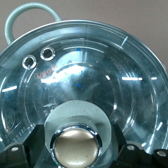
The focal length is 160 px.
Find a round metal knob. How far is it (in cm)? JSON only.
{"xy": [76, 148], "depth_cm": 13.0}
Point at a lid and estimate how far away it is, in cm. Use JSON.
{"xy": [78, 77], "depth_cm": 16.9}
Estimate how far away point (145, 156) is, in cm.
10.9
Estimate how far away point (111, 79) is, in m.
0.17
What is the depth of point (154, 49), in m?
0.33
